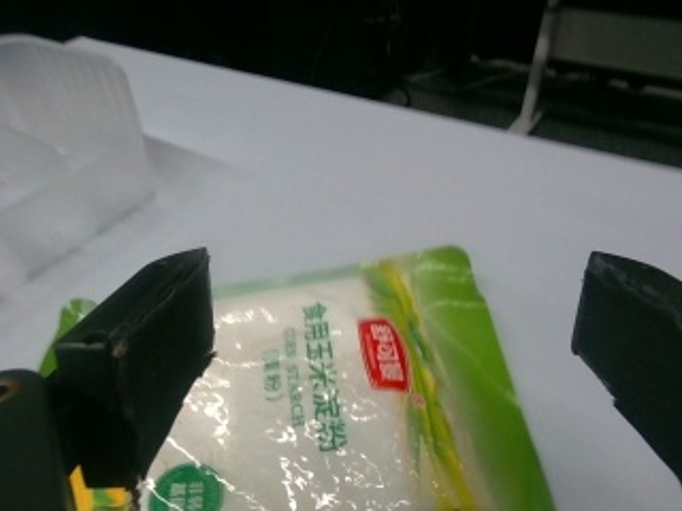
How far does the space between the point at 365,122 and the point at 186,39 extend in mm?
1283

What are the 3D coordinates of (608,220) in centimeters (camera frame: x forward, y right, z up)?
(30.2, 17.7, 2.3)

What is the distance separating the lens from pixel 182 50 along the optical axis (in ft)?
4.791

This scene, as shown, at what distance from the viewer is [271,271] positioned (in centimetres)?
28.1

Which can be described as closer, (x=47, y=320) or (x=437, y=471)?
(x=437, y=471)

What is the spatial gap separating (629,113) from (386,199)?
1.811 meters

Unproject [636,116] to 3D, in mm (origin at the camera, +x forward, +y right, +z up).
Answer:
(1707, 1105, 522)

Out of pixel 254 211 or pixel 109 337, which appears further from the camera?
pixel 254 211

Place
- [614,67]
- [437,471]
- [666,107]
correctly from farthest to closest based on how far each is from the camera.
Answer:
[666,107], [614,67], [437,471]

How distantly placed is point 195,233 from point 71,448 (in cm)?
25.5

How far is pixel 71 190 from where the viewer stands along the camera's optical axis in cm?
27.9

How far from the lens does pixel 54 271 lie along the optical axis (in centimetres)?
28.9

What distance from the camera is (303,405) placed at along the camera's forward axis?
183 mm

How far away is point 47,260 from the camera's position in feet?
0.944

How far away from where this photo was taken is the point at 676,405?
0.070 metres

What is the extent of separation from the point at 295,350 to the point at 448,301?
0.084m

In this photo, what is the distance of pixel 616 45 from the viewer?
4.516 ft

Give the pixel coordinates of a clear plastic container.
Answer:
(5, 173)
